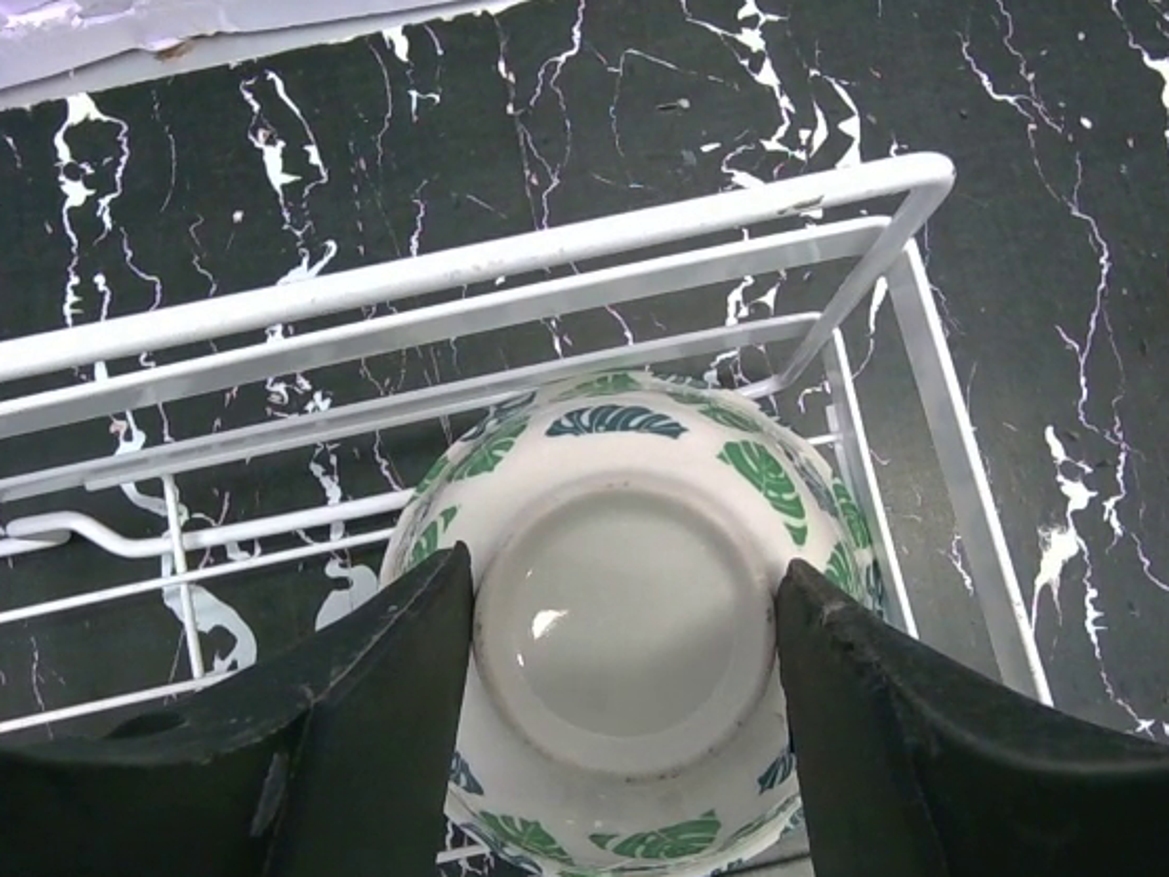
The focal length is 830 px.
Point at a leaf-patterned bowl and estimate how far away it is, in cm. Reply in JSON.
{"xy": [633, 510], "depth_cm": 14.8}
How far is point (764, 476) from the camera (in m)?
0.16
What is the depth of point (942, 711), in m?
0.08
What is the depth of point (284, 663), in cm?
9.5
